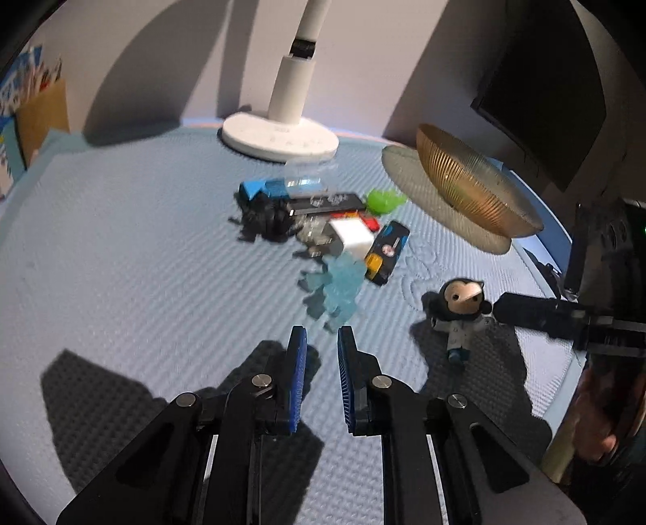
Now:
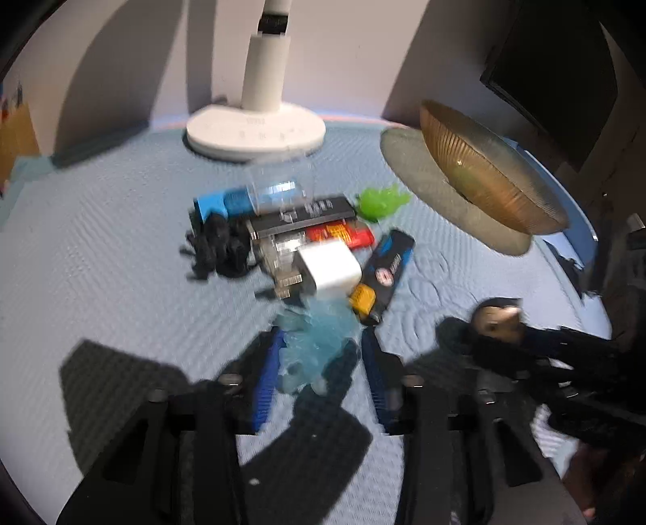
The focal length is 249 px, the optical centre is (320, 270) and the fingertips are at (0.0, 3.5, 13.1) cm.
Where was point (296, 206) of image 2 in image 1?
[322, 196]
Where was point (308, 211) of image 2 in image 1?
[330, 201]
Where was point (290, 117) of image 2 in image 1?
[309, 130]
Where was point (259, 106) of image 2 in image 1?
[284, 118]
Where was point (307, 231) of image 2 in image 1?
[330, 214]
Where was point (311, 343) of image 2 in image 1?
[332, 288]
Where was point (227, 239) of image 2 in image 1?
[273, 212]
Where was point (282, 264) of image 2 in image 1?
[313, 234]
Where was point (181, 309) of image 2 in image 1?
[233, 260]
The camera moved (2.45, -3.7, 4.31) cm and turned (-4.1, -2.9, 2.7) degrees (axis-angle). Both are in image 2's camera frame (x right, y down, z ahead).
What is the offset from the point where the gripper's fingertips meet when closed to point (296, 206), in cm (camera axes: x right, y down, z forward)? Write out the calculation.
Match in image 1: (322, 196)
Lens distortion: small
Corrected for the turn = (322, 196) rotated by (4.1, 2.9, -2.7) degrees = (331, 176)
Disparity in x = 331 − 296 = 35 px
Pixels from centre = 331 − 320 = 11 px
Depth = (focal length × move right − pixels from centre × move ahead) ÷ disparity = (249 × 2.45 − 11 × 4.31) ÷ 35 = (610.05 − 47.41) ÷ 35 = 562.64 ÷ 35 = 16.1 cm
Right of the camera = (x − centre x) × depth ÷ focal length = (296 − 320) × 16.1 ÷ 249 = -1.6 cm
Down from the camera = (y − centre y) × depth ÷ focal length = (206 − 270) × 16.1 ÷ 249 = -4.1 cm
From the fingertips = (right, down, depth) − fingertips = (-1.6, -4.1, 16.1) − (0.0, 3.5, 13.1) = (-1.6, -7.6, 3.0) cm
Is that point where the fingertips would close? no
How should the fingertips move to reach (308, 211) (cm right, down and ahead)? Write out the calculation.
Match in image 1: (330, 201)
Lens distortion: small
Corrected for the turn = (330, 201) rotated by (4.1, 2.9, -2.7) degrees = (339, 180)
Disparity in x = 339 − 308 = 31 px
Pixels from centre = 339 − 320 = 19 px
Depth = (focal length × move right − pixels from centre × move ahead) ÷ disparity = (249 × 2.45 − 19 × 4.31) ÷ 31 = (610.05 − 81.89) ÷ 31 = 528.16 ÷ 31 = 17.0 cm
Right of the camera = (x − centre x) × depth ÷ focal length = (308 − 320) × 17.0 ÷ 249 = -0.8 cm
Down from the camera = (y − centre y) × depth ÷ focal length = (211 − 270) × 17.0 ÷ 249 = -4.0 cm
From the fingertips = (right, down, depth) − fingertips = (-0.8, -4.0, 17.0) − (0.0, 3.5, 13.1) = (-0.8, -7.5, 3.9) cm
Is that point where the fingertips would close? no
